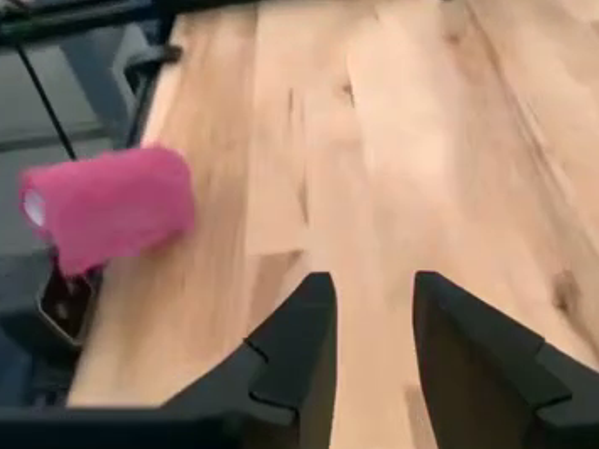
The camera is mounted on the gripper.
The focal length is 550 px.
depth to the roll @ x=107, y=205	33.3 cm.
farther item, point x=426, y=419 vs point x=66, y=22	Point x=66, y=22.
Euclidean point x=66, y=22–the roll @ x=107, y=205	42.3 cm.
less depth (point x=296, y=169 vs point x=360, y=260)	Point x=360, y=260.
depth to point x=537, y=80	43.3 cm.
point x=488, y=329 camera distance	7.7 cm.
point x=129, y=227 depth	34.6 cm.
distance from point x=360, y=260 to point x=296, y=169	10.4 cm.
